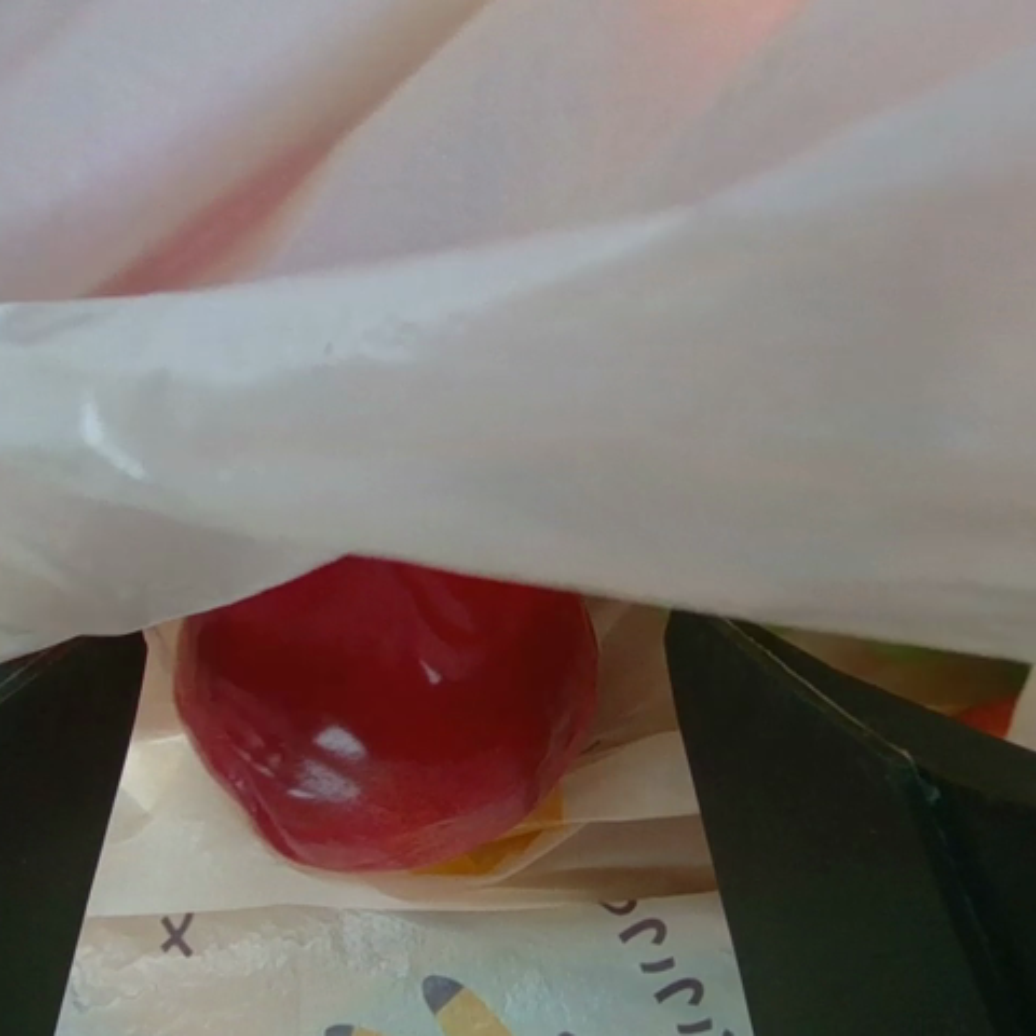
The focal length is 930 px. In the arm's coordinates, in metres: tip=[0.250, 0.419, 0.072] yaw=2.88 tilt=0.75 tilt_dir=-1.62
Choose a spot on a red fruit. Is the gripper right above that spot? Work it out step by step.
Red fruit: pixel (387, 700)
Going straight down, the gripper lands at: (401, 621)
Error right in the image ≈ 0.000 m
Error up in the image ≈ -0.009 m
Image right, in the arm's axes = (cos(yaw), sin(yaw)) = (cos(2.88), sin(2.88)) = (-0.966, 0.259)
Image up, in the arm's axes = (-sin(yaw), cos(yaw)) = (-0.259, -0.966)
Move = error right · image right + error up · image up = 0.000 · (-0.966, 0.259) + (-0.009) · (-0.259, -0.966) = (0.002, 0.009) m
Goal = tip + move = (0.250, 0.419) + (0.002, 0.009) = (0.252, 0.428) m
Distance to move = √(0.002² + 0.009²) = 0.009 m
Lined up (within 0.02 m)? 0.009 < 0.02, so yes
